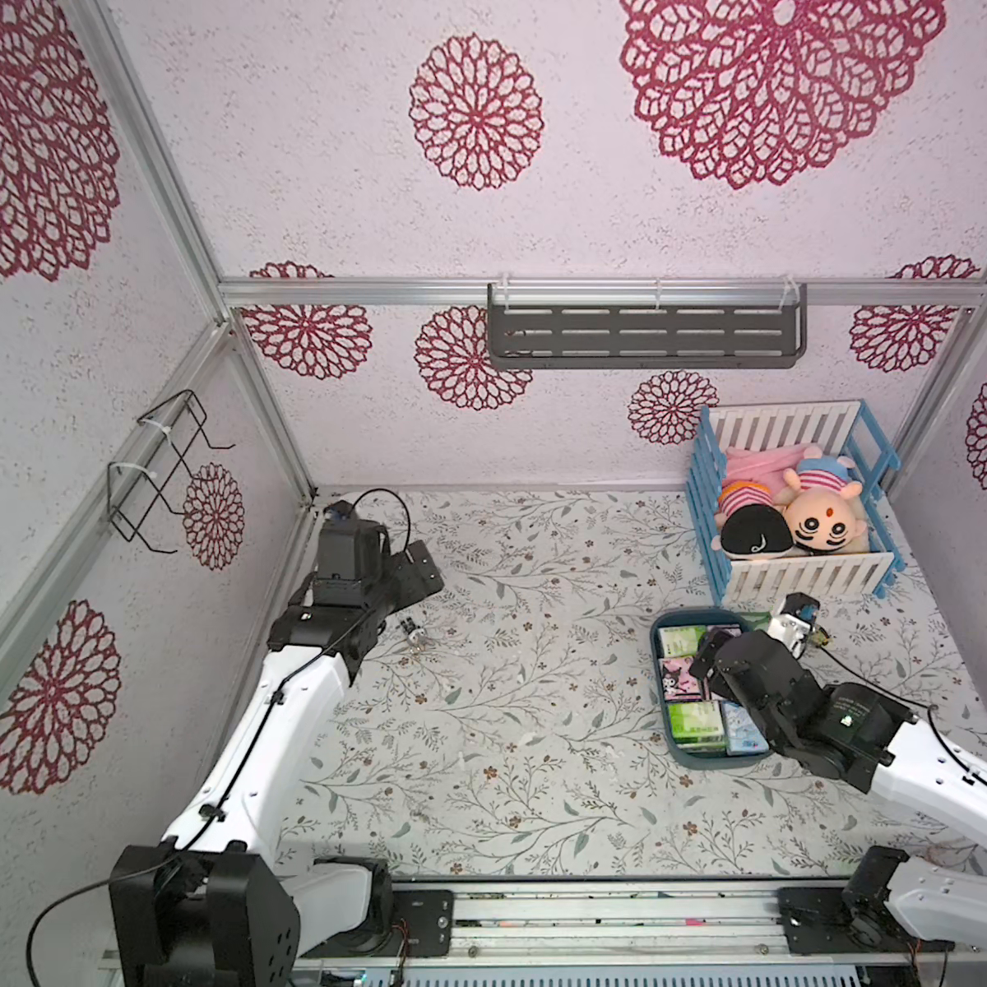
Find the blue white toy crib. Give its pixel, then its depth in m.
(723, 427), 1.098 m
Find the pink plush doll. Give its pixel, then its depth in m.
(751, 526), 1.030 m
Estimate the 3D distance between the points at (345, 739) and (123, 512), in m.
0.42
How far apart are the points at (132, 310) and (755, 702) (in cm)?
89.3
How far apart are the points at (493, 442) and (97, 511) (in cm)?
65.3
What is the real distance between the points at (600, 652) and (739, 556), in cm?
27.7
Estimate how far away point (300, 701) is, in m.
0.50
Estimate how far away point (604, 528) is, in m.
1.18
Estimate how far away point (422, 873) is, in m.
0.80
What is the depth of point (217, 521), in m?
0.99
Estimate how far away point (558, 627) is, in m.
1.03
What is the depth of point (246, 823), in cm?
41.9
